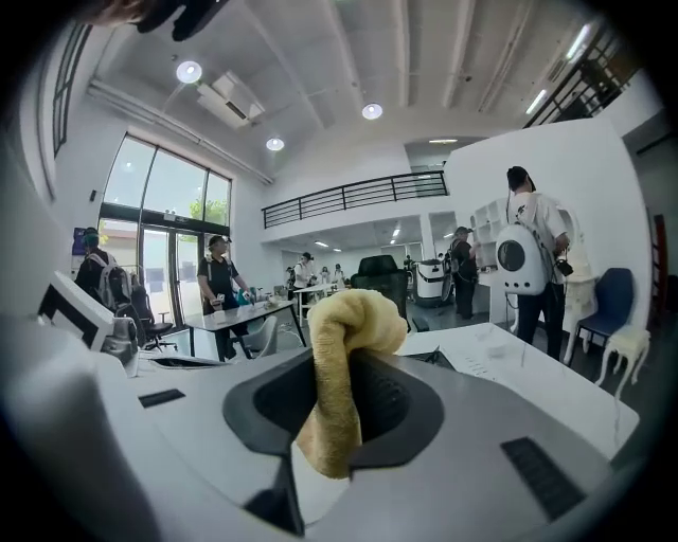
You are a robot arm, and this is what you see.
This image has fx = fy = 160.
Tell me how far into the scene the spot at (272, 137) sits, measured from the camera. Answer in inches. About 170.5 in
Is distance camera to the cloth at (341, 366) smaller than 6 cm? No
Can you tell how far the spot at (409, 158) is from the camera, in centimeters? About 437.5 cm
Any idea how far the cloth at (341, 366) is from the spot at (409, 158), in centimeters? About 612.7 cm
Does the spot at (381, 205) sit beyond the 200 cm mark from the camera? Yes
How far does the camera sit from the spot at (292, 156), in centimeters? About 502.7 cm
